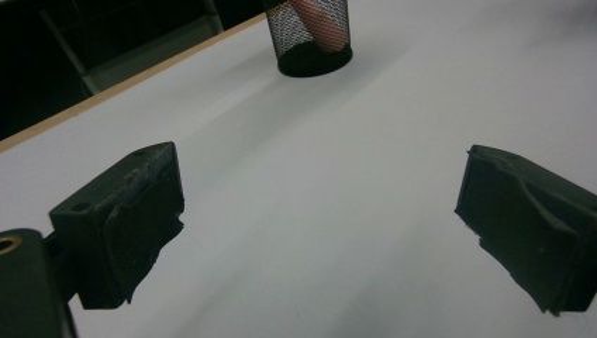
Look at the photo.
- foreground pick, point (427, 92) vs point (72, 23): point (427, 92)
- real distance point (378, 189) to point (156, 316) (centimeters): 14
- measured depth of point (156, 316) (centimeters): 15
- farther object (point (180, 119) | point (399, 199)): point (180, 119)
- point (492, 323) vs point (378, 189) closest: point (492, 323)
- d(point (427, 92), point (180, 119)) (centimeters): 23
